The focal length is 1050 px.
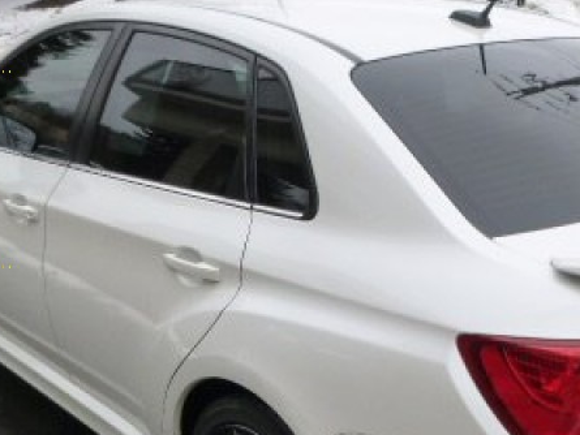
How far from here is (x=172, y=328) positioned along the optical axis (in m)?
2.95

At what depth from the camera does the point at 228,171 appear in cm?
296

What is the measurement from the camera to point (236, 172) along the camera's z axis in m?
2.93

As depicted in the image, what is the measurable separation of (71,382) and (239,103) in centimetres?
124

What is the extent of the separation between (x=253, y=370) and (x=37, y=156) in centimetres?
152

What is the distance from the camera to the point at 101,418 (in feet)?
11.3

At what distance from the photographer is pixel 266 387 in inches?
102

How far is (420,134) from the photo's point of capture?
266cm

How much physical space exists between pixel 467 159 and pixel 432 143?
0.10m

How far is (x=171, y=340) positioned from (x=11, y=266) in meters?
1.12

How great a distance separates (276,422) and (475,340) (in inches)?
26.7

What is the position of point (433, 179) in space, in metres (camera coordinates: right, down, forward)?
(0.34, -0.09, 2.52)

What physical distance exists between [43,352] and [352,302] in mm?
1730

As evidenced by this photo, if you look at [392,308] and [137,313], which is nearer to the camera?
[392,308]

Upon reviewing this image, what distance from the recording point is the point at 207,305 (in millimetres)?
2824

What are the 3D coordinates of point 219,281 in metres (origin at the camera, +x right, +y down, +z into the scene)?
(-0.18, 0.17, 2.80)

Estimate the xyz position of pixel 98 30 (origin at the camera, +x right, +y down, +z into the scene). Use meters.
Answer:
(-0.64, -0.62, 3.71)

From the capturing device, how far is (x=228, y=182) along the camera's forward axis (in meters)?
2.94

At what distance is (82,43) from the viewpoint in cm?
378
